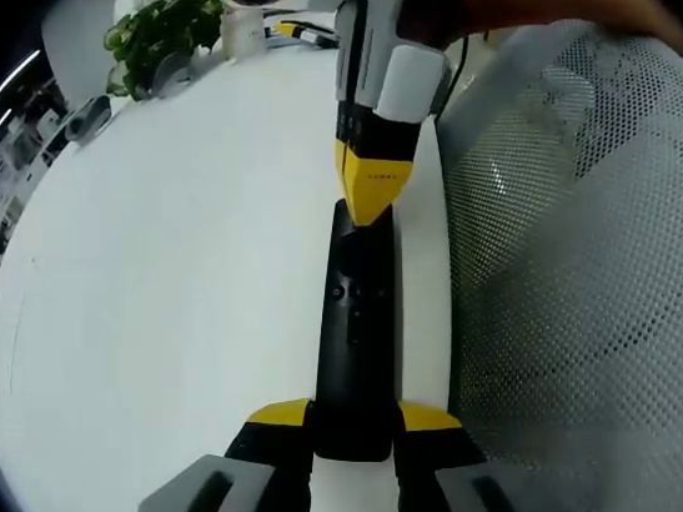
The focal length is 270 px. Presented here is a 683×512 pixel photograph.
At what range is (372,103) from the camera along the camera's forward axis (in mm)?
87

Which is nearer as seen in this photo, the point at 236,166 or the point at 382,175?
the point at 382,175

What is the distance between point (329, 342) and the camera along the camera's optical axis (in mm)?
126

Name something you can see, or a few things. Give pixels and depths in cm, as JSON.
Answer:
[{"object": "long black remote control", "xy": [357, 336], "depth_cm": 12.4}, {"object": "round white table", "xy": [167, 261], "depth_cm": 16.9}]

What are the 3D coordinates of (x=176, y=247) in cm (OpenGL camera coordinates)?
(-12.7, 0.8, -17.5)

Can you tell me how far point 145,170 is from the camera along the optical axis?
0.238 m

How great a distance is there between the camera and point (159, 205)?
7.96 inches

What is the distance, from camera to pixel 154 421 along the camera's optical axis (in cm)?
11.1

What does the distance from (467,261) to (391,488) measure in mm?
142

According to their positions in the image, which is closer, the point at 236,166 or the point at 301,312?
the point at 301,312

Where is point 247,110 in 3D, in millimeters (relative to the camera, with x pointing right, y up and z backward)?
(-116, 178, -273)

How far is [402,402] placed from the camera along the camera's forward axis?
10.5cm

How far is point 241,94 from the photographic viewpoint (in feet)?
1.001

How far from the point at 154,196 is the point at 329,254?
19.7 cm

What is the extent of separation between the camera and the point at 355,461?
9.6cm

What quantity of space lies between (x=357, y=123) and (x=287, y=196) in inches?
3.99

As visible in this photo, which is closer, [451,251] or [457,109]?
[451,251]

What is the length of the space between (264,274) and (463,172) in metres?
0.161
